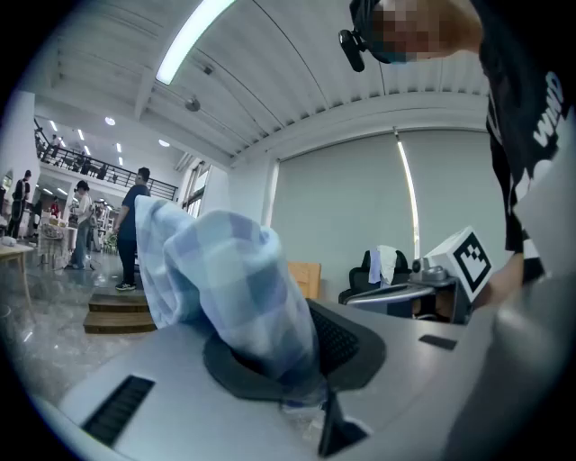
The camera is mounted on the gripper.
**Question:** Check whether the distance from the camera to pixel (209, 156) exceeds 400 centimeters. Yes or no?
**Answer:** No.

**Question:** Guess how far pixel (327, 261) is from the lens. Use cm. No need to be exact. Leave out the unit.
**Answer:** 144

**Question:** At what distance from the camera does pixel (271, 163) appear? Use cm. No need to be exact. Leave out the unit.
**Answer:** 202

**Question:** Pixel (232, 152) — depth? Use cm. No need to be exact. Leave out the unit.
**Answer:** 235

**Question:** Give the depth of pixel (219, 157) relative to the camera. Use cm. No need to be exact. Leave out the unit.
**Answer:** 229

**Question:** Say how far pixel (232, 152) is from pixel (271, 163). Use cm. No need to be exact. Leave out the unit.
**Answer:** 102

